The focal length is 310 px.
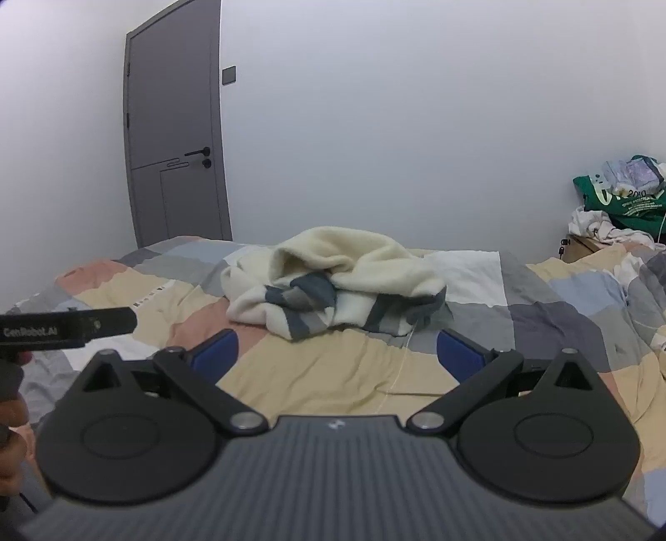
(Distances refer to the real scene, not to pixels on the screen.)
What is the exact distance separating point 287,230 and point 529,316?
4.062 feet

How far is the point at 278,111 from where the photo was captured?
134.1cm

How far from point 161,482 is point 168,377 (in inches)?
1.51

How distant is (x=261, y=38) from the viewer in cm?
122.2

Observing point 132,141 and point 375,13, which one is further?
point 132,141

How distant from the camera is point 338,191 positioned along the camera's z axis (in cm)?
138.2

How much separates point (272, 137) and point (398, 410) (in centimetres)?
137.6

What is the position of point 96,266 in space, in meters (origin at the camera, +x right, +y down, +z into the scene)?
(-0.807, -0.002, 0.833)

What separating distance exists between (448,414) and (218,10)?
2.015 m

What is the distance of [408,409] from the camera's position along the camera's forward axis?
37.5 cm

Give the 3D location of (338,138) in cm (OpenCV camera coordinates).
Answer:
(2.1, -58.7, 129.4)

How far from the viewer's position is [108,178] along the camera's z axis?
5.546ft

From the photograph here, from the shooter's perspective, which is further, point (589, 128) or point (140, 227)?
point (140, 227)

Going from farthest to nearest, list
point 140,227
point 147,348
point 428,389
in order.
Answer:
point 140,227, point 147,348, point 428,389

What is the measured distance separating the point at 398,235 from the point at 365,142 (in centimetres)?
43.8

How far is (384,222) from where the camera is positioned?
1354 mm

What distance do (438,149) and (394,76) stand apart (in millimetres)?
372

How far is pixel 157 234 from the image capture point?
1954 millimetres

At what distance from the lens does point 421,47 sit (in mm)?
1016

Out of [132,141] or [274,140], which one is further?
[132,141]

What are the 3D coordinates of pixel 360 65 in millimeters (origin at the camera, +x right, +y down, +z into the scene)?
(118, -889, 1136)

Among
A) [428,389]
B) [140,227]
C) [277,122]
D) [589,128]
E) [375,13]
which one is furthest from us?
[140,227]

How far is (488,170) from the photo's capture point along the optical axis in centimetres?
111.2
